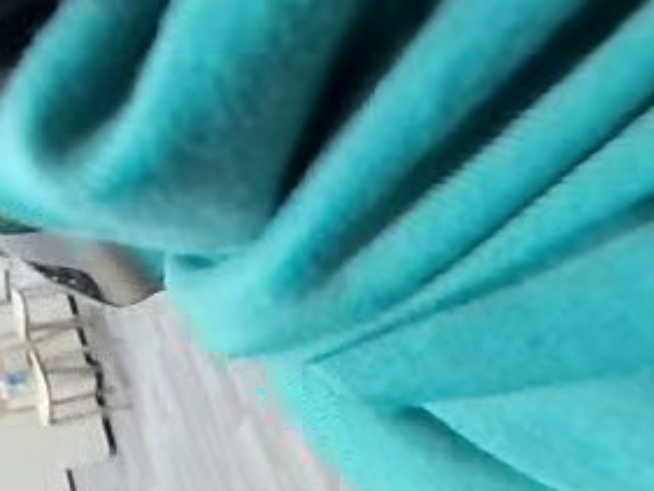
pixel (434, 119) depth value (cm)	5.7
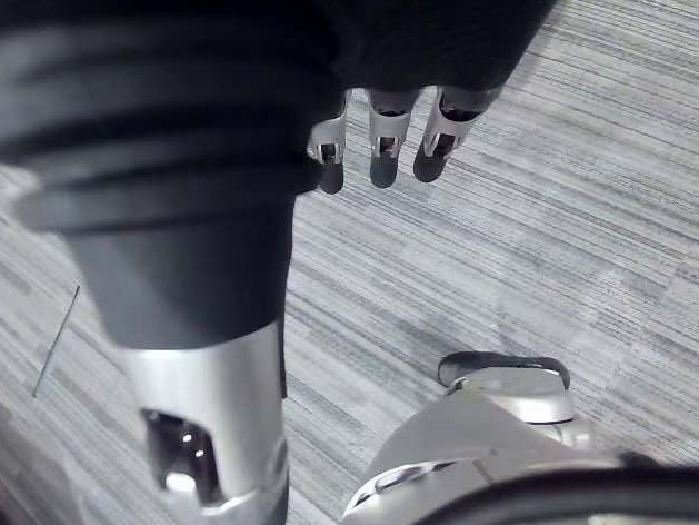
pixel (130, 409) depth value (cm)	73.4
